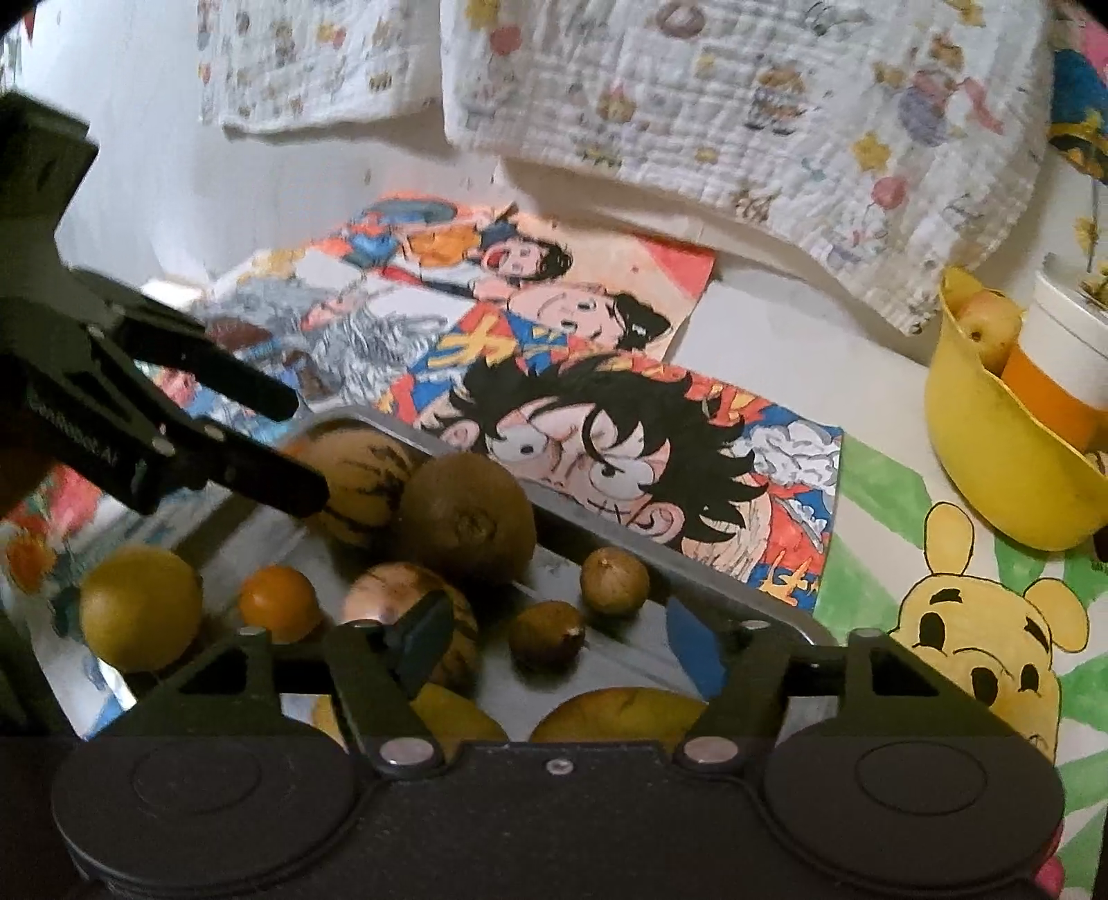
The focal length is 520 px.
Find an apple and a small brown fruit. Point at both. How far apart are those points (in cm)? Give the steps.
Apple: pixel (990, 320), depth ≈ 23.6 cm
Small brown fruit: pixel (548, 633), depth ≈ 18.3 cm
Gap in the image plane ≈ 32.3 cm
Depth gap = 23.6 - 18.3 = 5.3 cm
Distance = √(gap in the image plane² + depth gap²) = √(32.3² + 5.3²) = 32.7 cm
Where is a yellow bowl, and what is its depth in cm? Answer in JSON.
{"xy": [978, 454], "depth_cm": 22.7}
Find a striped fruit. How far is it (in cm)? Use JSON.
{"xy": [367, 466], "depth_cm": 20.2}
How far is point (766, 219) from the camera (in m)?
0.332
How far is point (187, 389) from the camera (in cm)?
29.1
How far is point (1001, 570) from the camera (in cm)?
22.6
